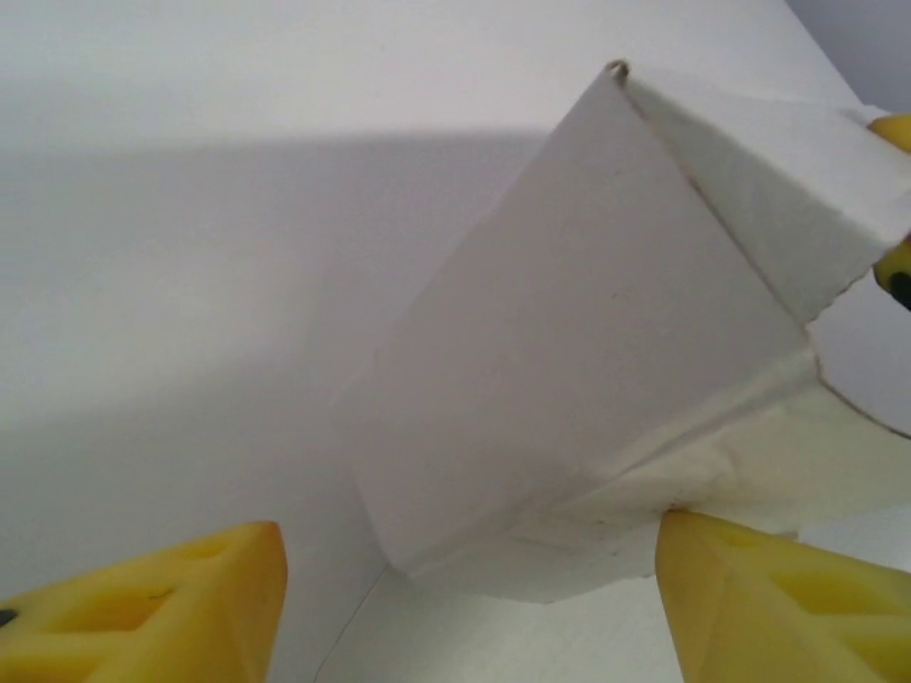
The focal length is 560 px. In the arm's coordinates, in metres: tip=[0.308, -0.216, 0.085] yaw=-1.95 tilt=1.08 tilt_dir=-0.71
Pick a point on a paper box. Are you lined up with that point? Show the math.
Paper box: at (602, 366)
Spot straight below the gripper: (324, 589)
Gap right in the picture ≈ 0.005 m
Gap up in the picture ≈ 0.022 m
Picture right, in the arm's axes = (cos(yaw), sin(yaw)) = (cos(-1.95), sin(-1.95)) = (-0.370, -0.929)
Picture up, in the arm's axes = (-sin(yaw), cos(yaw)) = (0.929, -0.370)
Move = gap right × picture right + gap up × picture up = 0.005 × (-0.370, -0.929) + 0.022 × (0.929, -0.370) = (0.019, -0.013) m
Target = tip + move = (0.308, -0.216) + (0.019, -0.013) = (0.327, -0.229) m
Length of the move = √(0.019² + (-0.013)²) = 0.023 m
Lined up (within 0.02 m)? 0.023 ≥ 0.02, so no
